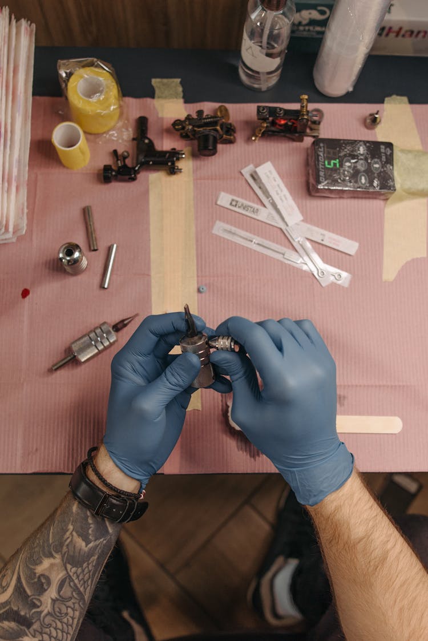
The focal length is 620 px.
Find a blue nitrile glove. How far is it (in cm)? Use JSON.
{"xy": [287, 401], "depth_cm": 57.7}
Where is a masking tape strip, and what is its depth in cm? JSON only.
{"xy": [173, 244], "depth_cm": 70.4}
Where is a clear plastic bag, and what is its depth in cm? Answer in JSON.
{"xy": [94, 98], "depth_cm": 68.2}
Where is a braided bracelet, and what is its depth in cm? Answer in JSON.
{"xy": [109, 484], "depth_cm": 59.5}
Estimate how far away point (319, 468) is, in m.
0.597
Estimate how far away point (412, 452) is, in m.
0.668
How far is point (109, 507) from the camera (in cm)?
59.1
